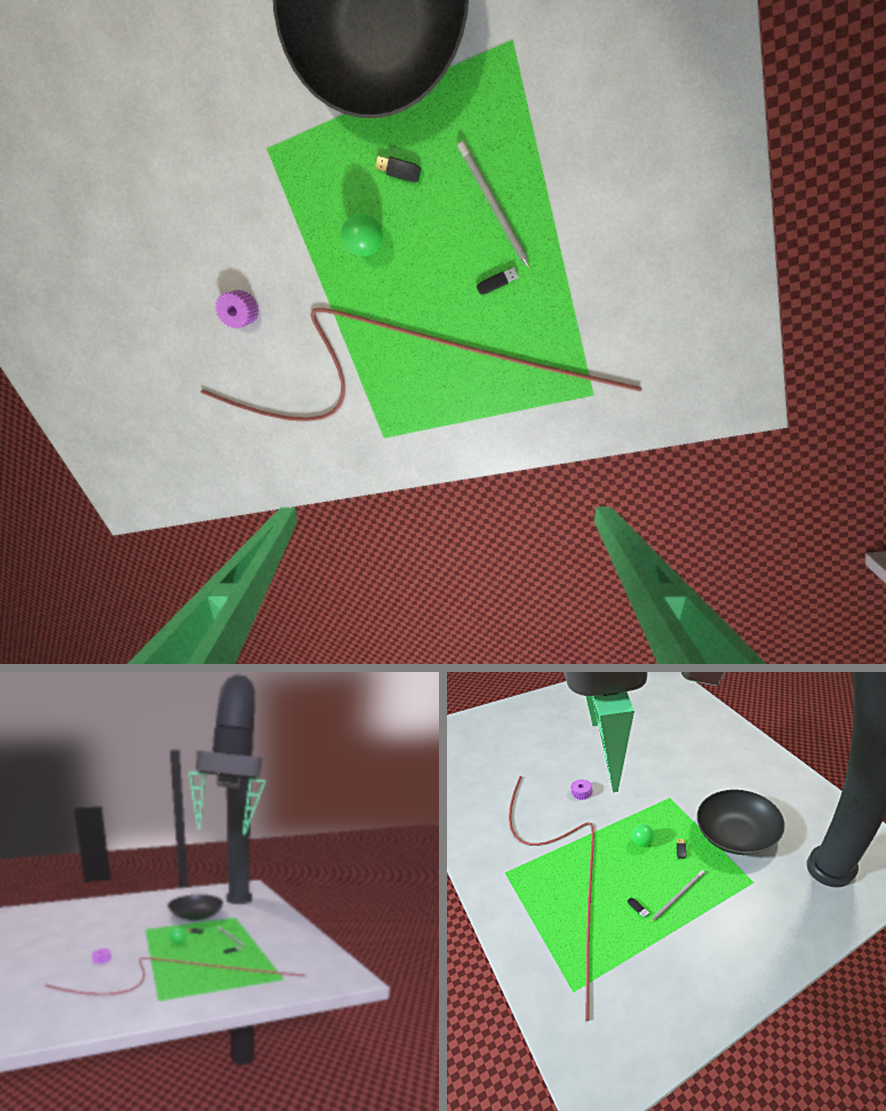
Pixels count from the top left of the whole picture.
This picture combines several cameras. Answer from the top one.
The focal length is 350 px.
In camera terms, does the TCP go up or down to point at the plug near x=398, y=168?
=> up
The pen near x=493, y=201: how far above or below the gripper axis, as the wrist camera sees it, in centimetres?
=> 10.4 centimetres up
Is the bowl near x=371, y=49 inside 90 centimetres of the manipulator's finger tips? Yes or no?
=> yes
